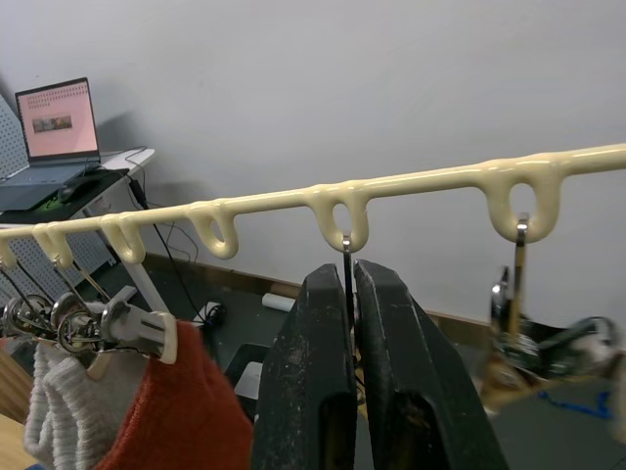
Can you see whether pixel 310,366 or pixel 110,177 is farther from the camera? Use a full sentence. Checking pixel 310,366 against pixel 110,177, the farther from the camera turns out to be pixel 110,177.
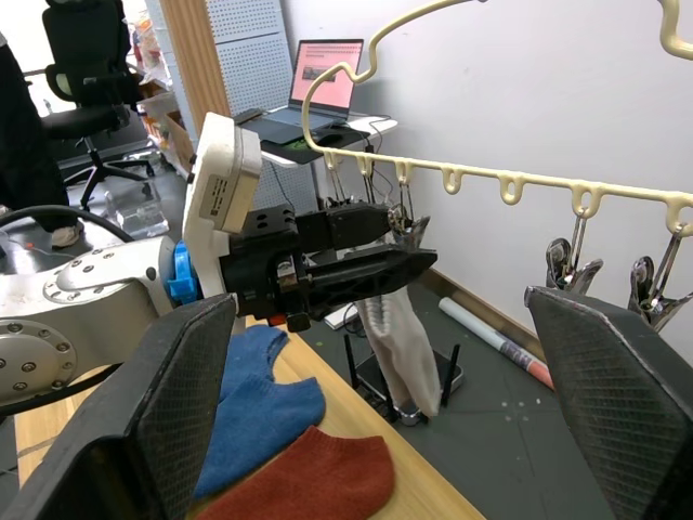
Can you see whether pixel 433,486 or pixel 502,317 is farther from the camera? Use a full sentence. Checking pixel 433,486 against pixel 502,317, the farther from the camera turns out to be pixel 502,317.
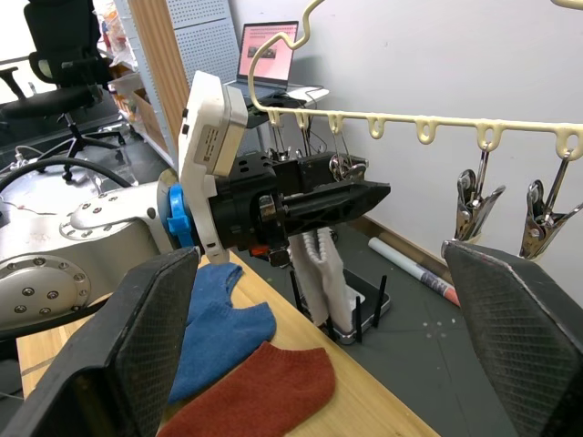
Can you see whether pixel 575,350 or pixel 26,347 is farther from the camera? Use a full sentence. Checking pixel 575,350 against pixel 26,347, the farther from the camera turns out to be pixel 26,347.
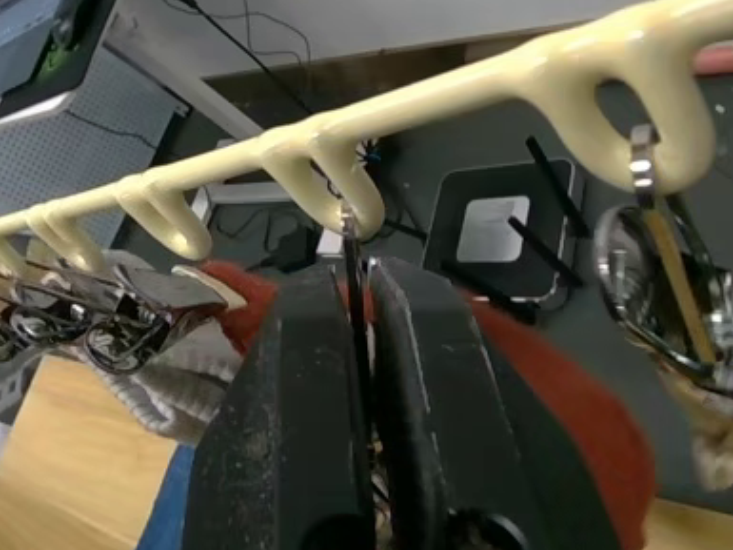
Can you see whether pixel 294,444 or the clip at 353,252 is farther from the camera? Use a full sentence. Checking pixel 294,444 against the clip at 353,252, the farther from the camera turns out to be the clip at 353,252.
